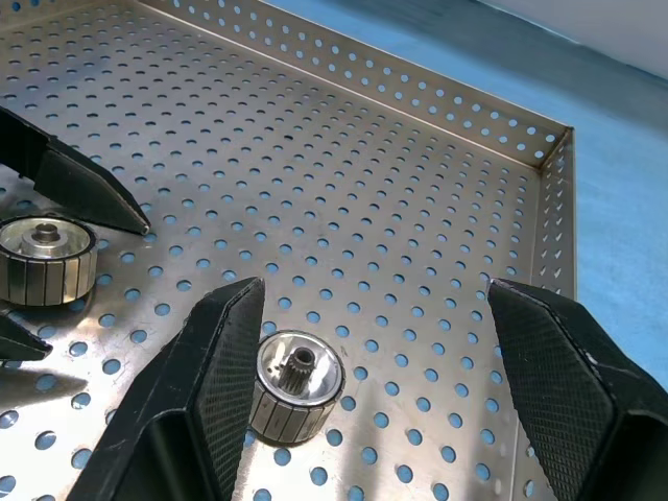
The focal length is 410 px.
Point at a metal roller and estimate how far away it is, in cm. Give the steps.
Position in the image: (47, 253)
Endpoints: (48, 217), (48, 305)
Apparent size = 305 − 217 = 88 px
Real size ≈ 3.5 cm
Distance from the camera = focal length × real size / apparent size = 410 × 3.5 / 88 = 16.3 cm
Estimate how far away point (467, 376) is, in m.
0.186
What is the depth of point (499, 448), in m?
0.166
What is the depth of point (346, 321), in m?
0.192
